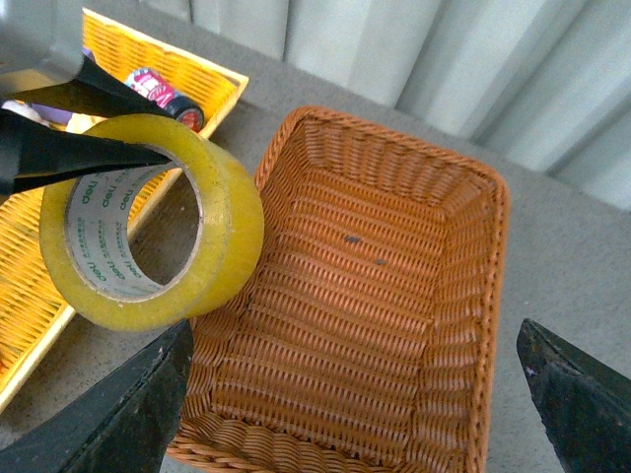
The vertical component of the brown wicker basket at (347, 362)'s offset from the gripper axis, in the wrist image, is 7.7in down.
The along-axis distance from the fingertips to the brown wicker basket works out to 6.7in.
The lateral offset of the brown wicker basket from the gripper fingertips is 0.8in right.
